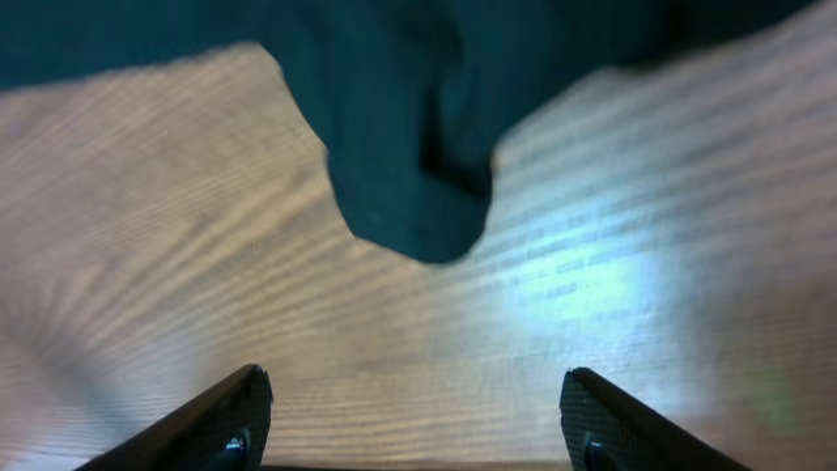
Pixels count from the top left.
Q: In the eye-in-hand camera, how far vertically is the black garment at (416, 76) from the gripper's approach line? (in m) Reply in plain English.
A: In the wrist camera image, the vertical offset of the black garment from the gripper's pointing line is 0.060 metres up.
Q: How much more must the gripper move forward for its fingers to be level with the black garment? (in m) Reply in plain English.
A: For the fingertips to be even with the black garment, the arm must advance 0.083 metres.
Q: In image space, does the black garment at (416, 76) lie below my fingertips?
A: No.
